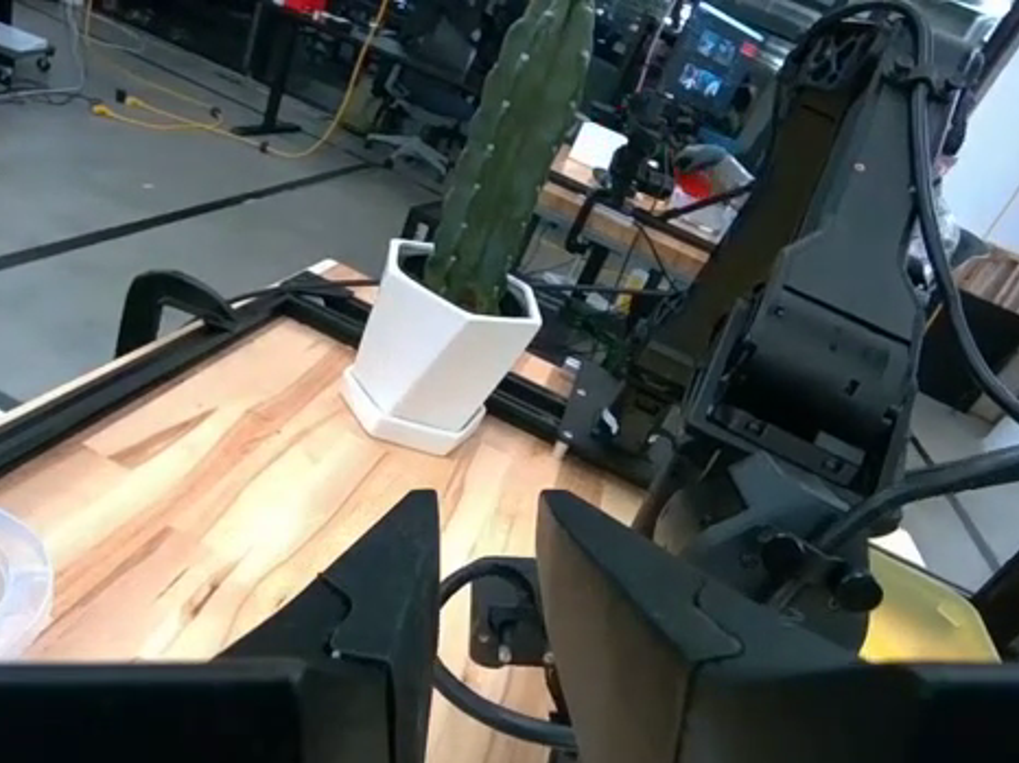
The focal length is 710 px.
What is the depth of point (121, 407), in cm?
51.5
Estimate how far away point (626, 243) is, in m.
1.815
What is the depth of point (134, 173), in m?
3.319
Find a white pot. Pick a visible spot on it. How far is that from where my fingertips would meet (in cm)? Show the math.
Where the fingertips would meet: pixel (498, 524), depth ≈ 11.0 cm
White pot: pixel (440, 353), depth ≈ 54.9 cm
Forward = object depth - fingertip depth = 54.9 - 11.0 = 43.9 cm
Right of the fingertips ≈ -0.4 cm
Down from the fingertips ≈ -5.6 cm
Total distance = √(forward² + right² + down²) = √(43.9² + (-0.4)² + (-5.6)²) = 44.3 cm
